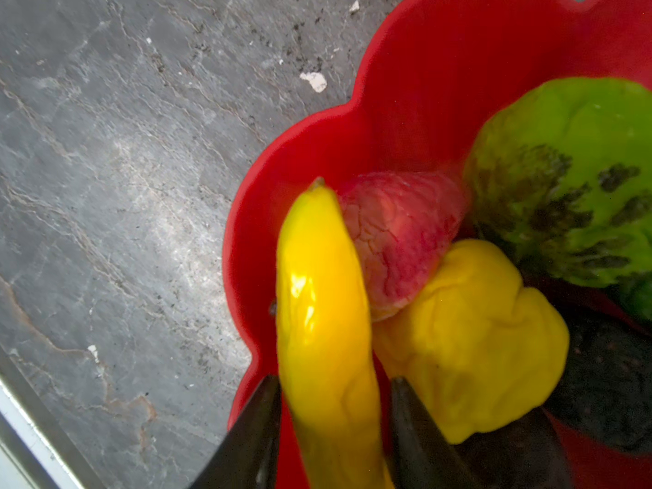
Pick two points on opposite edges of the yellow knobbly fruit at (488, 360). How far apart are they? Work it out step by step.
Physical span ~ 5.2 cm
Edge pixels: (420, 292), (534, 407)
Apparent span = sqrt((534 - 420)**2 + (407 - 292)**2) = 162 px
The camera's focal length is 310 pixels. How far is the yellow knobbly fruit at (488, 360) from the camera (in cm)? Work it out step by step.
Depth = focal length * physical span / apparent span = 310 * 5.2 / 162 = 10.0 cm
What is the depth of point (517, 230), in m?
0.103
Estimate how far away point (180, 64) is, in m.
0.146
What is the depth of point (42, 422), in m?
0.153
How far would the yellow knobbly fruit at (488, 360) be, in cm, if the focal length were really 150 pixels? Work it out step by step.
Depth = focal length * physical span / apparent span = 150 * 5.2 / 162 = 4.8 cm
